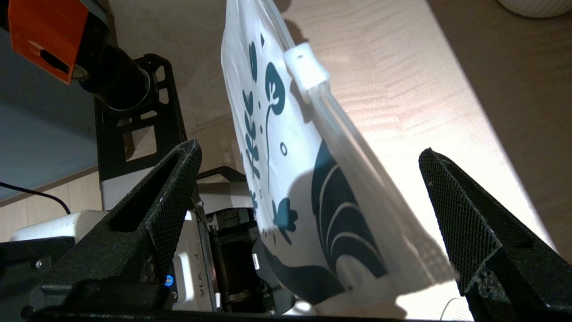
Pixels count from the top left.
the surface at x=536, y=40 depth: 290 mm
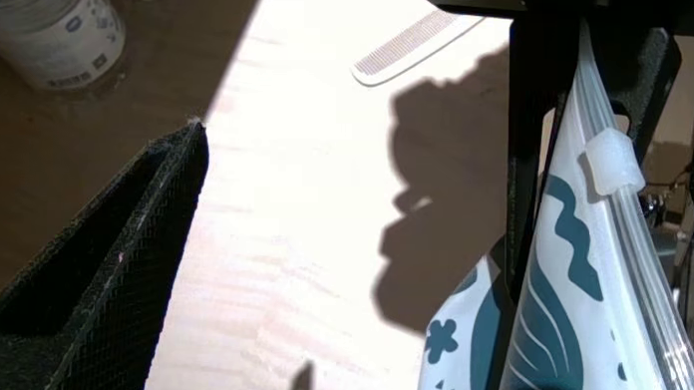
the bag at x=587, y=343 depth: 107 mm
